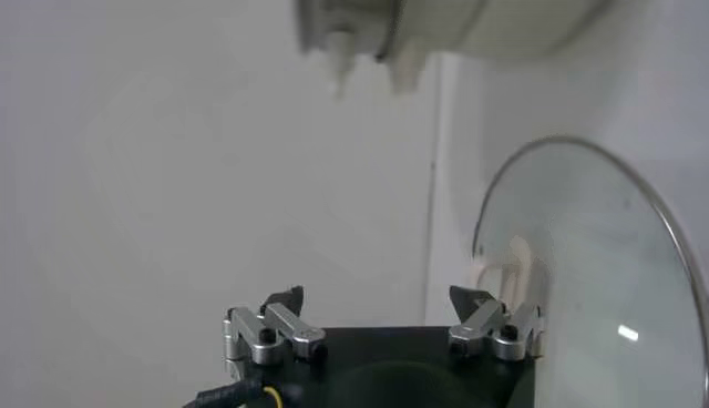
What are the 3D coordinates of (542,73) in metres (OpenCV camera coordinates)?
(0.167, -0.121, 0.327)

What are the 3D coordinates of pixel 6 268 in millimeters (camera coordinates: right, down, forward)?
(-583, 102, 598)

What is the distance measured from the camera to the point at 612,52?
24.8 centimetres

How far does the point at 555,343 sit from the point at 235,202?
0.512 metres

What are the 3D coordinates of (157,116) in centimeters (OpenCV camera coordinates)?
(-32.8, -14.8, 59.3)

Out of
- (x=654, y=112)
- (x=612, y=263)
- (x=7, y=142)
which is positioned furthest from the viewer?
(x=7, y=142)

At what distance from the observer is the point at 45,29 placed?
0.553m

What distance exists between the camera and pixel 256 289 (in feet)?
2.147

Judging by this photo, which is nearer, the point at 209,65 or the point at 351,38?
the point at 351,38

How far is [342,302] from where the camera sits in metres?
0.668

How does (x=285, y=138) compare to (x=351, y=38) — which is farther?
(x=285, y=138)

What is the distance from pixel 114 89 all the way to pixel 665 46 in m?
0.684

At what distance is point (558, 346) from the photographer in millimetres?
294

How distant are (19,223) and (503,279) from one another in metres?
0.732

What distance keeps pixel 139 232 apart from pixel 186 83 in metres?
0.265

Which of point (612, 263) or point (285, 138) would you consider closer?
point (612, 263)

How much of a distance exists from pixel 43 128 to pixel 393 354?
0.691 m

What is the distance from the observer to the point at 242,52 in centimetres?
58.8

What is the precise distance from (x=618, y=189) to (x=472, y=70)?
297 mm

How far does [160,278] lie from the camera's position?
25.17 inches

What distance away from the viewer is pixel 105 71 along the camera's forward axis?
0.572 metres

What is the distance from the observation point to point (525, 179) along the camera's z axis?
35.1cm

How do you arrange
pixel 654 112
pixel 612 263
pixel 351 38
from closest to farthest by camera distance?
1. pixel 654 112
2. pixel 612 263
3. pixel 351 38
